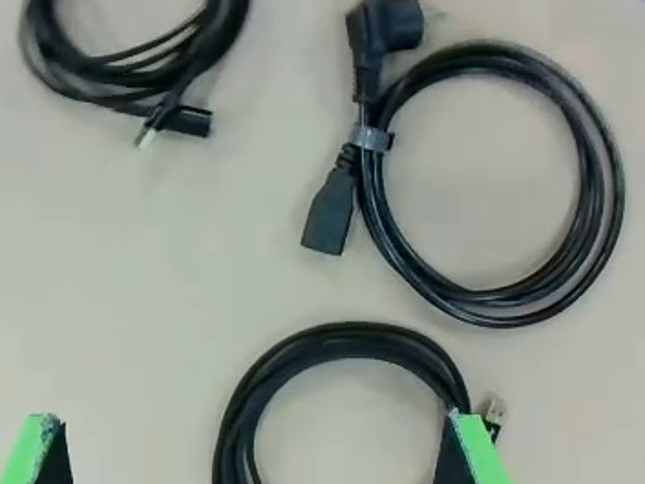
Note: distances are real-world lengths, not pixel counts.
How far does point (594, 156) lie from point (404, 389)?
0.581 feet

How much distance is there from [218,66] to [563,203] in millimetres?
216

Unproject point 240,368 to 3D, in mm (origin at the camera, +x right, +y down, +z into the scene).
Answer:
(-45, 71, 365)

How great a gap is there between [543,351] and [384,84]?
17.9 cm

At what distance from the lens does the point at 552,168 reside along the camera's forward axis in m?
0.374

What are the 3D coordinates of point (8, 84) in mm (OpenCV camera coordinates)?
(-187, -97, 360)

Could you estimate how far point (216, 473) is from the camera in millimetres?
353

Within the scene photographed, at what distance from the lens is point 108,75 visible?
14.01 inches

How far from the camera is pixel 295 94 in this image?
1.207 feet

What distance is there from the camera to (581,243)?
0.370m

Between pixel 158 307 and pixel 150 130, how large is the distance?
99 mm

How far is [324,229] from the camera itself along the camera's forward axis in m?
0.353

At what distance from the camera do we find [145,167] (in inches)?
14.32

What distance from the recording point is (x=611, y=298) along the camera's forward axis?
1.232 ft

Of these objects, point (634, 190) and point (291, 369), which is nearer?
point (291, 369)

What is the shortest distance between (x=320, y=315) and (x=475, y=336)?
0.091 metres

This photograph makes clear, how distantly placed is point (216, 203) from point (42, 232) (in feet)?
0.342

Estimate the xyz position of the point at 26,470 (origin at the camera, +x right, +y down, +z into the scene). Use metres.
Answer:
(-0.053, 0.042, 0.107)

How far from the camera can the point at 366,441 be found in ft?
1.207
